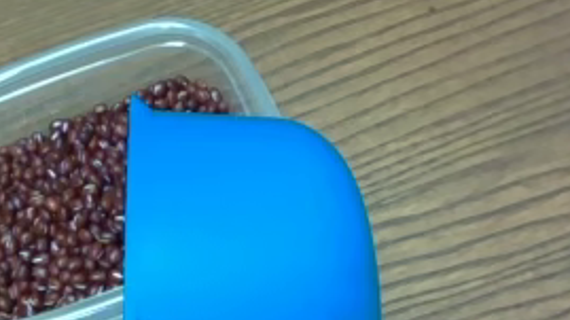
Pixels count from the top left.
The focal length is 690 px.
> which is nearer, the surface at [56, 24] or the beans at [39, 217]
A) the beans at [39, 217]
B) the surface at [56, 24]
A)
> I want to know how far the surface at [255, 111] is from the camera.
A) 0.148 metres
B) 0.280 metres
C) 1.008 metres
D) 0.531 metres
B)
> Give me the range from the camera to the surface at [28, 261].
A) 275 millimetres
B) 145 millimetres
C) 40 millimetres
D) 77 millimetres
A)
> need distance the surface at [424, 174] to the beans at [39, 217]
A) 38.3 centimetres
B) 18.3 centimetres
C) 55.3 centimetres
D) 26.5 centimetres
B)
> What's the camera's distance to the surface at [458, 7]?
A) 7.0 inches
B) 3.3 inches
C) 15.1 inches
C)
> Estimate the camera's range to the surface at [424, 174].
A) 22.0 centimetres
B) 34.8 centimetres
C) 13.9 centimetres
B)
